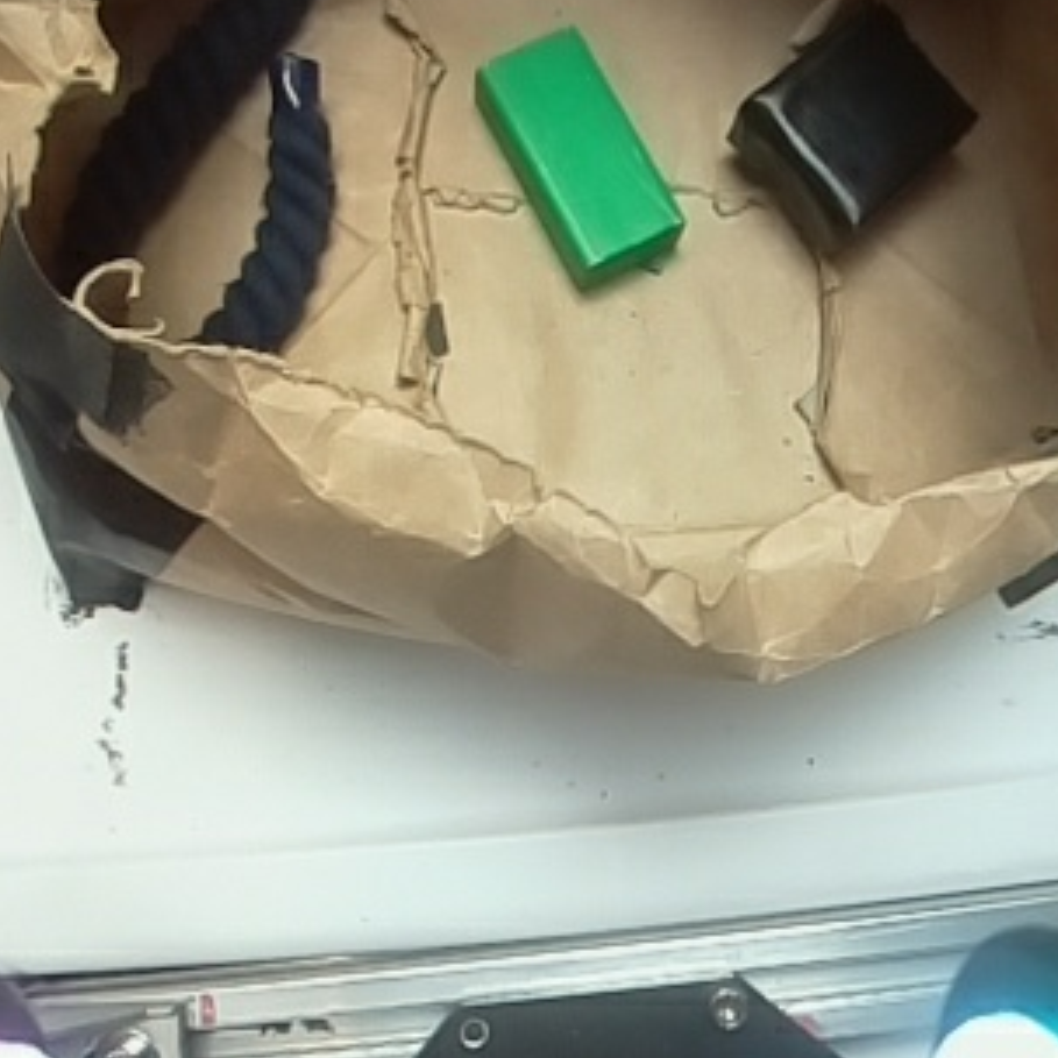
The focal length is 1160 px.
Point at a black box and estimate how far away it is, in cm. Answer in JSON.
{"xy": [850, 116], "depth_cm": 27.6}
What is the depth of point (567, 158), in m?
0.291
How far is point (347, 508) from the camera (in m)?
0.172
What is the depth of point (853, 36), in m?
0.278
